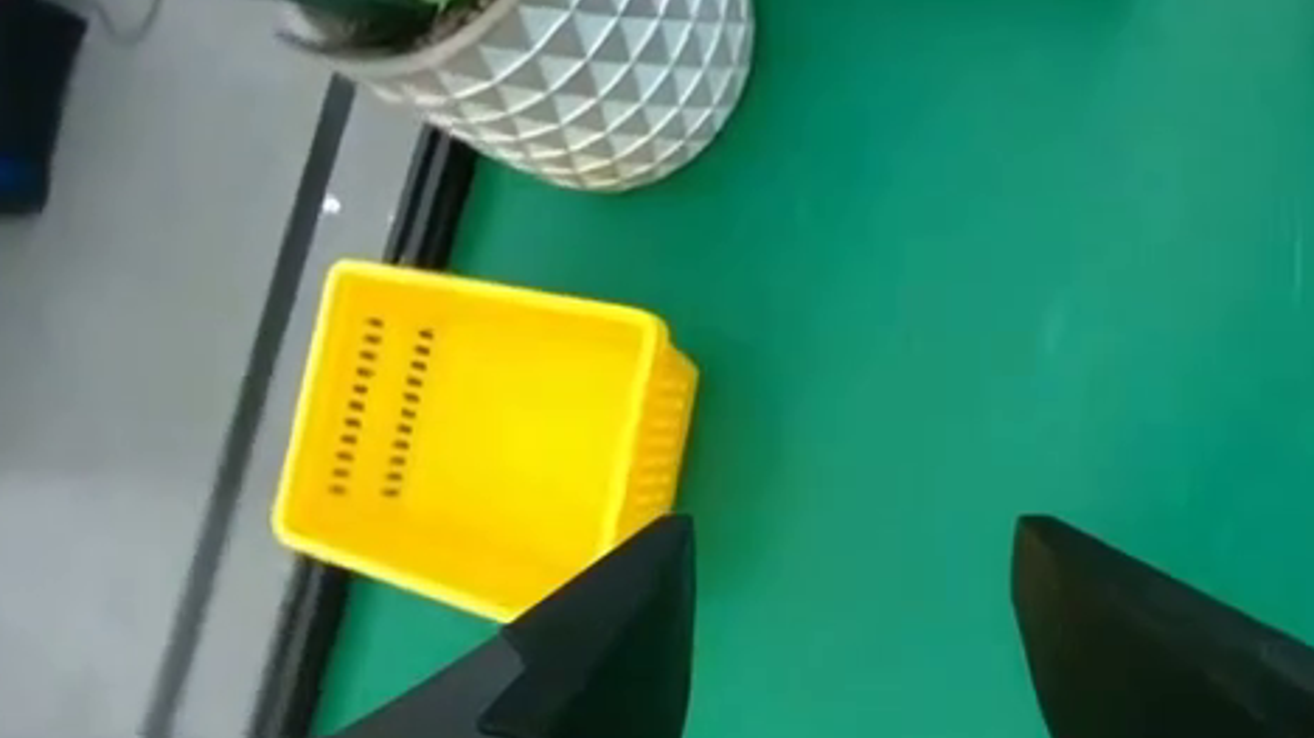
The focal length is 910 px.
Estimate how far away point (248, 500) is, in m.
1.683
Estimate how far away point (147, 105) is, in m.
1.911
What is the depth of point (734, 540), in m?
0.353
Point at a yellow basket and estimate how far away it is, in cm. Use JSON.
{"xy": [473, 436], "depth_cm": 39.1}
